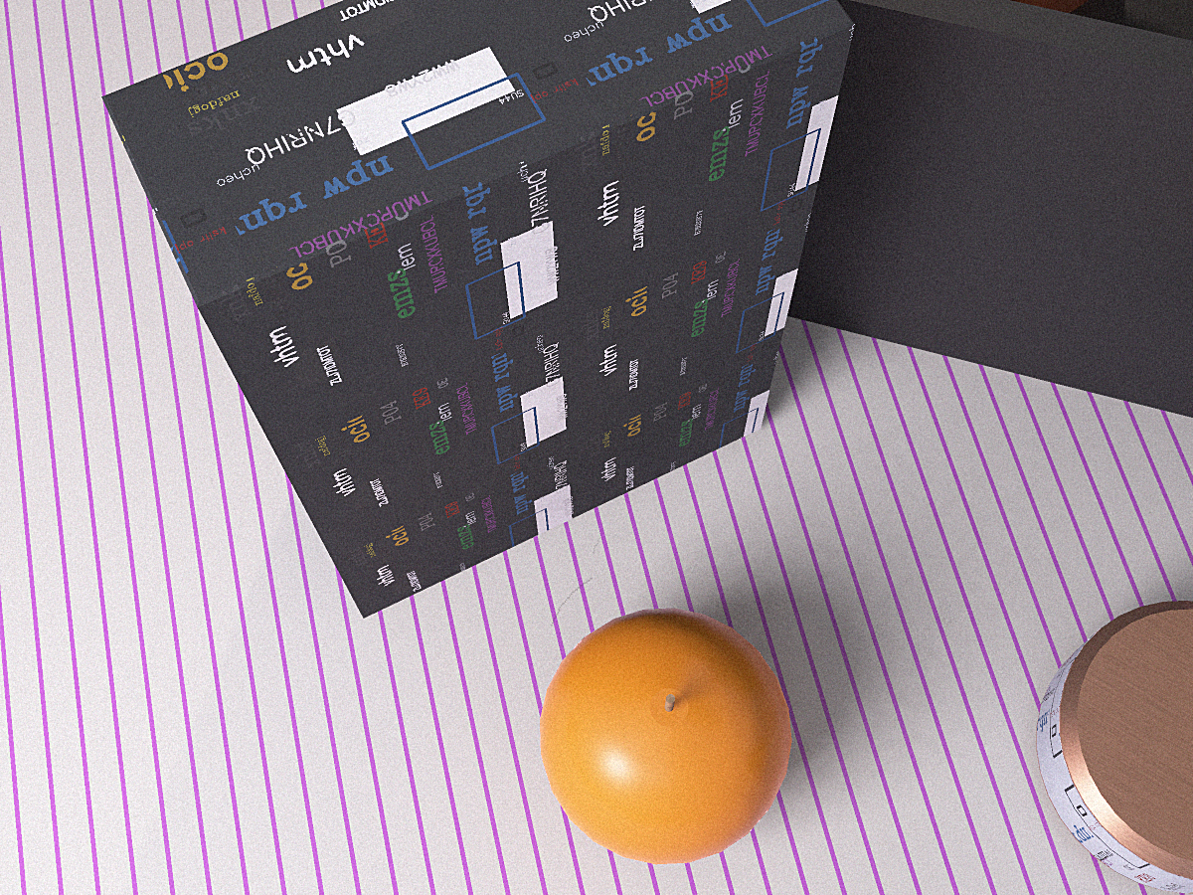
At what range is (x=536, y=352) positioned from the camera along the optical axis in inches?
15.07

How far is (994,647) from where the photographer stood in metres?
0.488

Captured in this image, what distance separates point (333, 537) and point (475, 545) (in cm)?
7.0

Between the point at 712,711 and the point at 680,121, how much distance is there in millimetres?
171

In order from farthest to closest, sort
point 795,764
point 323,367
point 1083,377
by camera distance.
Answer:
point 1083,377 → point 795,764 → point 323,367

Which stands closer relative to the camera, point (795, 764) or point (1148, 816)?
point (1148, 816)

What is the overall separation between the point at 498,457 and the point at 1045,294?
0.186m

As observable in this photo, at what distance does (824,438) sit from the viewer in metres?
0.518

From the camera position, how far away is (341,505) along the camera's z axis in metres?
0.407

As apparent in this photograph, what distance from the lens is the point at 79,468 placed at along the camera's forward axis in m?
0.515

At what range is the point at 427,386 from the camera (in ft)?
1.215

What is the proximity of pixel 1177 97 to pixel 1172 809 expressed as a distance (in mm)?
203

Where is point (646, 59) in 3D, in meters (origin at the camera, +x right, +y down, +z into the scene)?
(0.011, -0.083, 0.315)

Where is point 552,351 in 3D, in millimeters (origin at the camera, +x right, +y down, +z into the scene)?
(-12, -25, 387)

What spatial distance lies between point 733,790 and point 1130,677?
131 mm

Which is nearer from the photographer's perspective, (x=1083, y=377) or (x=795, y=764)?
(x=795, y=764)

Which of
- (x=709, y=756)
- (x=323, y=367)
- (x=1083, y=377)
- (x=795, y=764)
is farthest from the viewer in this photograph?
(x=1083, y=377)

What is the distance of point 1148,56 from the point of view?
1.223ft

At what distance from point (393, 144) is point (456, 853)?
246 millimetres

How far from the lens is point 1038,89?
391 mm

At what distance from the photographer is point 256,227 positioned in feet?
0.984

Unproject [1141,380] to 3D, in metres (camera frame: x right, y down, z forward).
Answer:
(0.187, -0.023, 0.507)

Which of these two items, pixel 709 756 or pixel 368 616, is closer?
pixel 709 756
